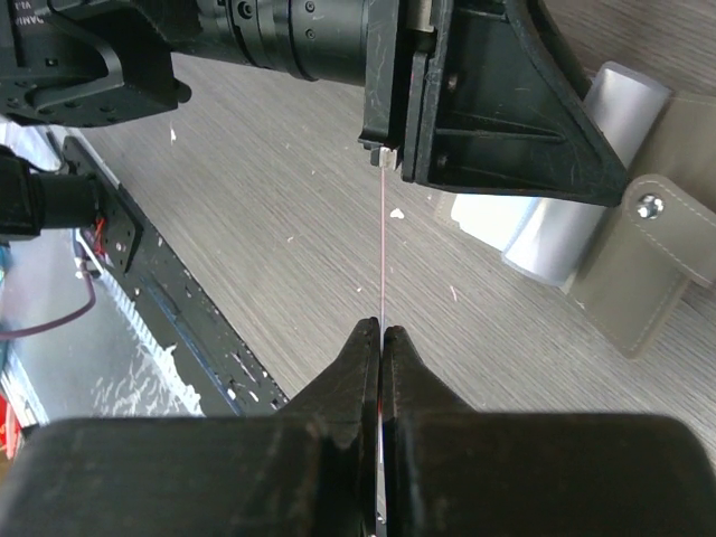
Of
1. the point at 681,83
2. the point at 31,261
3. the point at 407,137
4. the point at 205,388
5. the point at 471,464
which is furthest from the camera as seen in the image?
the point at 31,261

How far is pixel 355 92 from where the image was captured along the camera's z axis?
331mm

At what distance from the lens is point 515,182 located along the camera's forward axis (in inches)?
7.23

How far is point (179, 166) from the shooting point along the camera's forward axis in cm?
48.2

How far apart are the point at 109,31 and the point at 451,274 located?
0.208m

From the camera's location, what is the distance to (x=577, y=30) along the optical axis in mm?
234

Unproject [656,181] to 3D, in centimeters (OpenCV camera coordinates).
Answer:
(10.5, -3.1, 16.3)

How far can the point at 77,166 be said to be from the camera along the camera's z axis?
609mm

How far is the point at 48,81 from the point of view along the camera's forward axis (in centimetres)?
20.3

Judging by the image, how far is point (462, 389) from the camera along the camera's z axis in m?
0.298

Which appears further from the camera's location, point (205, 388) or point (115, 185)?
point (115, 185)

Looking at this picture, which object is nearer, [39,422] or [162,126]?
[162,126]

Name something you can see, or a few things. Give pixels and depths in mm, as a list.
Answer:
- credit card (383, 247): 328 mm
- black housing (58, 57): 199 mm

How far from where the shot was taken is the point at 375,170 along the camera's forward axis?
1.070 ft

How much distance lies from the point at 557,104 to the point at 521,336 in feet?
0.474

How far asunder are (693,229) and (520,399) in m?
0.148

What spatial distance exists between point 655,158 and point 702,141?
0.063 feet

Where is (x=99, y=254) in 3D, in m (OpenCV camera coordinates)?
(-0.311, -0.017, 0.605)
